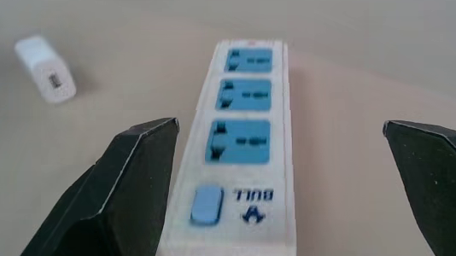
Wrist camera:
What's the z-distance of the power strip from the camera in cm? 15.1
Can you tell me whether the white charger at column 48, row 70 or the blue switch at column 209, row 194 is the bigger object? white charger
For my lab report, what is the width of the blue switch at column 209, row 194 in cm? 1.2
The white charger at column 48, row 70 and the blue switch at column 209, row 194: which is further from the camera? white charger
